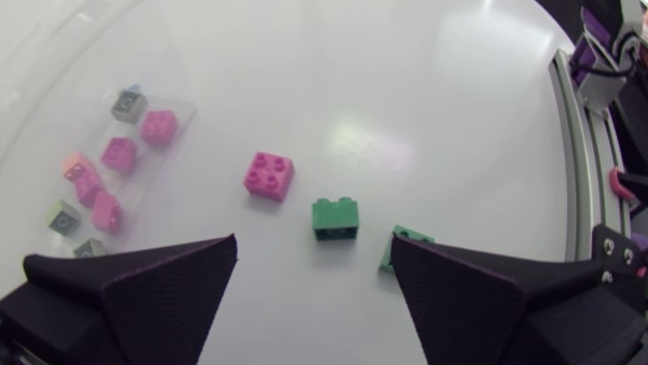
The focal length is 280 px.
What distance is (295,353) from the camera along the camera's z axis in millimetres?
176

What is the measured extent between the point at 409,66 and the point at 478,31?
16.9 cm

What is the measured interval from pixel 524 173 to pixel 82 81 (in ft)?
1.244

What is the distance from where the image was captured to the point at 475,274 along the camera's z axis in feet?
0.188

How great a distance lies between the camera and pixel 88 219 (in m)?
0.215

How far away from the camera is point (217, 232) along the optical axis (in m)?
0.221

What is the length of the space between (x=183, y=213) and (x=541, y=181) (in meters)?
0.349

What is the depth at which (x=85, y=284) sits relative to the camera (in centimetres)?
3.7

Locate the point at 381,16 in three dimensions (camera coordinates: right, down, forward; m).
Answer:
(0.085, -0.238, 0.353)

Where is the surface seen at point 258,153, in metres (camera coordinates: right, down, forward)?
(-0.054, -0.023, 0.226)

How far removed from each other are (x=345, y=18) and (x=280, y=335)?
389mm

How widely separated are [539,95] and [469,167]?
18.2cm

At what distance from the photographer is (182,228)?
22.3cm

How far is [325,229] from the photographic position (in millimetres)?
189

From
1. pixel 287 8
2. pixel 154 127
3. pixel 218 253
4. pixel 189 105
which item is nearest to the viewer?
pixel 218 253

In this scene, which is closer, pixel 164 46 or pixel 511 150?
pixel 164 46

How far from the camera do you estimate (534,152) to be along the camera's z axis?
0.788ft

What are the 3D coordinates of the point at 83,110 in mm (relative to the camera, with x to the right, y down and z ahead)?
(-164, -48, 137)

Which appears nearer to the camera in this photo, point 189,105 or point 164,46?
point 164,46

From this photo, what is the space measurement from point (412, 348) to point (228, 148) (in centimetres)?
23.4

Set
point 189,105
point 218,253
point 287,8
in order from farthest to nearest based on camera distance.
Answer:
point 287,8, point 189,105, point 218,253

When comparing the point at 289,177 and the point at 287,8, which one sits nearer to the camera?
the point at 289,177

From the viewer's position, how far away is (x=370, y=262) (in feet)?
0.674
